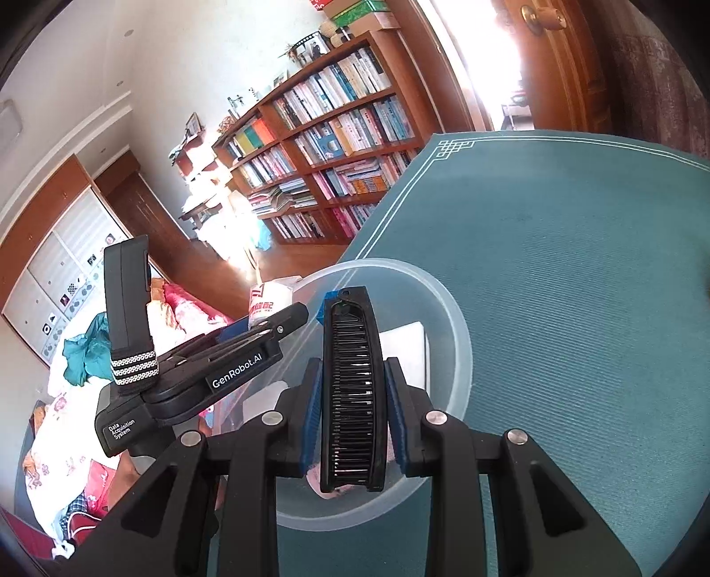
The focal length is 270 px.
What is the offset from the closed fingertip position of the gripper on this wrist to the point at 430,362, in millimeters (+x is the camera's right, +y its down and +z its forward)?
(40, -1, 8)

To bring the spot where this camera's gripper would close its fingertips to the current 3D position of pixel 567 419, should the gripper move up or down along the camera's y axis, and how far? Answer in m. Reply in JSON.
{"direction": "down", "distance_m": 0.027}

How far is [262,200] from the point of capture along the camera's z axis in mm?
1774

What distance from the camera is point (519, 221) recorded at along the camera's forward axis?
20.2cm

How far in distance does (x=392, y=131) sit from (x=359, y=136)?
0.162 meters

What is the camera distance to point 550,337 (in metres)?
0.130

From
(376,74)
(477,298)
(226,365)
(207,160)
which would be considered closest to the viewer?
(226,365)

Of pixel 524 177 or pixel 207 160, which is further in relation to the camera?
pixel 207 160

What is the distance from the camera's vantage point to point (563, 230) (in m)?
0.172

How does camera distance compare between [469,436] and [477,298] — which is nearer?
[469,436]

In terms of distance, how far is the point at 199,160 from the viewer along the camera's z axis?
188.2 centimetres

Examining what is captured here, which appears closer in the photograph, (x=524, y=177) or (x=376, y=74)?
(x=524, y=177)

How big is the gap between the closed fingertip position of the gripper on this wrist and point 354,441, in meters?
0.042

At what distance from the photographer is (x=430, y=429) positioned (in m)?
0.072

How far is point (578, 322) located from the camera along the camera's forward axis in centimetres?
12.4

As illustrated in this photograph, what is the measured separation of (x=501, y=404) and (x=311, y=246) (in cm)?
179.6

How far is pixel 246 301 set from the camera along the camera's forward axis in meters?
1.739

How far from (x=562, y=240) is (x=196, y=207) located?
100.62 inches

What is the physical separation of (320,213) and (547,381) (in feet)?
4.999

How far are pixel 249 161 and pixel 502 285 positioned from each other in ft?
6.066

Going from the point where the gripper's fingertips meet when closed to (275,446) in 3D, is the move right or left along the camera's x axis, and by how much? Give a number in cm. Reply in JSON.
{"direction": "left", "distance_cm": 2.5}

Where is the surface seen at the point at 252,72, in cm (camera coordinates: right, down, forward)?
(-58.4, -129.3, 108.5)

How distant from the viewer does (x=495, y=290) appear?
0.565ft

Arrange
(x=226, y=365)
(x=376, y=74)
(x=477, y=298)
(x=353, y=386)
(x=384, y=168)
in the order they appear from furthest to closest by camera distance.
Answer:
(x=384, y=168)
(x=376, y=74)
(x=477, y=298)
(x=226, y=365)
(x=353, y=386)

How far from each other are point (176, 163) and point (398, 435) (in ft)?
9.551

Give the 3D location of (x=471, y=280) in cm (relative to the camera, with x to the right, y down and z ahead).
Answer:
(8.8, -1.2, 18.8)

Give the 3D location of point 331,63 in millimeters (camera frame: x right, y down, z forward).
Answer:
(-92, -951, 803)
